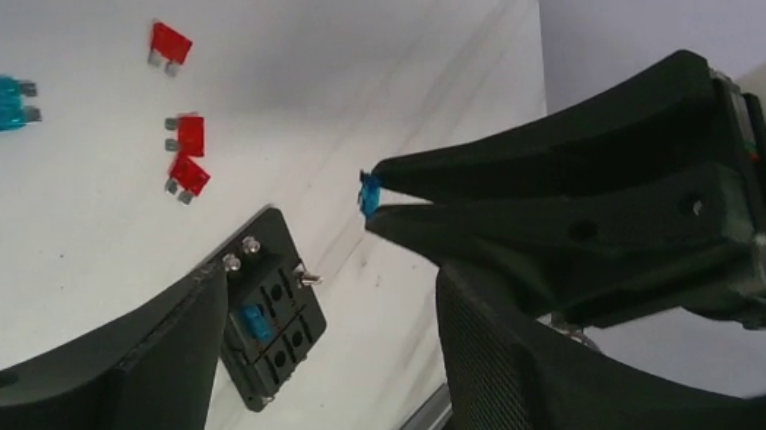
Is the blue fuse at (x=3, y=95) positioned to the left or right of the gripper in this frame?
A: right B: left
B
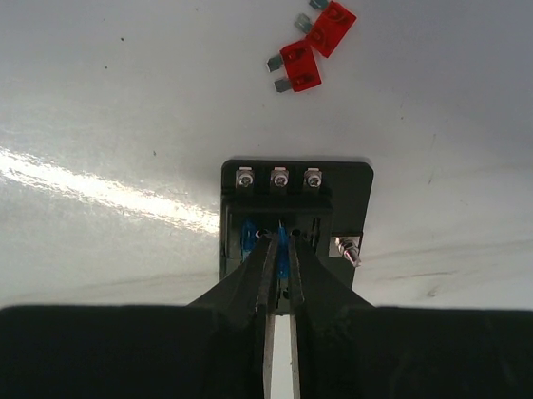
Is the blue fuse at (x=247, y=231) positioned to the left or right of the gripper in this frame?
A: right B: left
B
